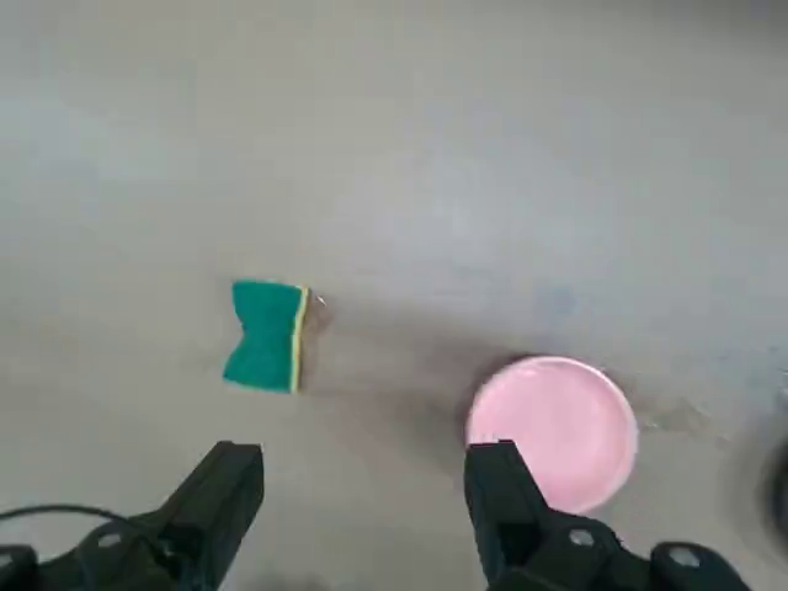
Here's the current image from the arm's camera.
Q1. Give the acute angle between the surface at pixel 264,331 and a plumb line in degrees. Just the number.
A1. 75

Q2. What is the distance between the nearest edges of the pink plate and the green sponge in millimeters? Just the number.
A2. 165

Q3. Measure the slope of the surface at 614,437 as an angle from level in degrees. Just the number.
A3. 71

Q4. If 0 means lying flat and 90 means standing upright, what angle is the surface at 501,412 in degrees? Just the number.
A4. 17

